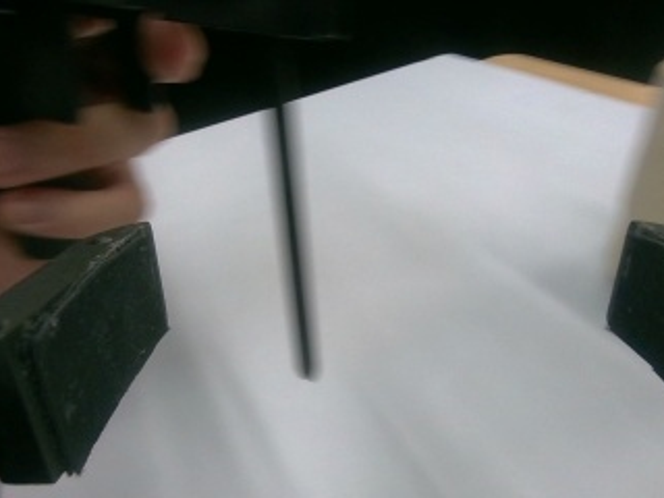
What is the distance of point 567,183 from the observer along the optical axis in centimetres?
30.3

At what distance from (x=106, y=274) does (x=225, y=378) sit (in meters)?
0.153

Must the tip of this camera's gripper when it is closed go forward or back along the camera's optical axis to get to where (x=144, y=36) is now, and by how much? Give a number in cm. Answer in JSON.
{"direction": "forward", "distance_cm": 3.2}

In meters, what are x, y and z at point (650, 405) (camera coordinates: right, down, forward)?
(0.128, 0.063, 0.173)

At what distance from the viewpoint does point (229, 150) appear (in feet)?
1.368

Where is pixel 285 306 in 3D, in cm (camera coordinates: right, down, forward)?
(-2.5, 3.1, 24.8)

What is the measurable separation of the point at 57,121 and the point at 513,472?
196 millimetres

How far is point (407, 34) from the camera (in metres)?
0.680

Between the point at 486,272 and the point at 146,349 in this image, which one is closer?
the point at 146,349

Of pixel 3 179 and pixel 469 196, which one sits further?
pixel 469 196

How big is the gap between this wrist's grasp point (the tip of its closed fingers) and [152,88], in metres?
0.104

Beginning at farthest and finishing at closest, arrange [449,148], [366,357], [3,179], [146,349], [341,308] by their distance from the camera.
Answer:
1. [449,148]
2. [341,308]
3. [366,357]
4. [3,179]
5. [146,349]

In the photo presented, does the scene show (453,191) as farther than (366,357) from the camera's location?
Yes

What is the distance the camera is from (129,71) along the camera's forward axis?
5.90 inches

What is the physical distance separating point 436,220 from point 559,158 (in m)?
0.121

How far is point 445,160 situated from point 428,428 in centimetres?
22.6

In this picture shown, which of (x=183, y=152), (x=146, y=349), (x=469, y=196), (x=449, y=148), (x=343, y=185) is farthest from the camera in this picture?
(x=183, y=152)

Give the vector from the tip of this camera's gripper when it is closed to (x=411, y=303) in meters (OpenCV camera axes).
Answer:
(0.028, 0.023, 0.125)

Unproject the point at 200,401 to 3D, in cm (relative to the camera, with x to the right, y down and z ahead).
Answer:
(-6.0, 6.9, 20.8)

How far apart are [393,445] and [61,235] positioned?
0.474 ft

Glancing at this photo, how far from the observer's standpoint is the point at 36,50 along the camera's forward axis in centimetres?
13.5

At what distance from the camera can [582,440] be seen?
0.548 feet

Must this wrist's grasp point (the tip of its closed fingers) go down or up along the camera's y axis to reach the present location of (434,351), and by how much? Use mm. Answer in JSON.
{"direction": "down", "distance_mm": 42}

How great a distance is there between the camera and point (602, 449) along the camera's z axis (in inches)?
6.43

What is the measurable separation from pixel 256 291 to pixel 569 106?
0.331 m

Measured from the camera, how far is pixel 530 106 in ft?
1.341

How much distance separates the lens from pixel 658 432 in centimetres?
16.5
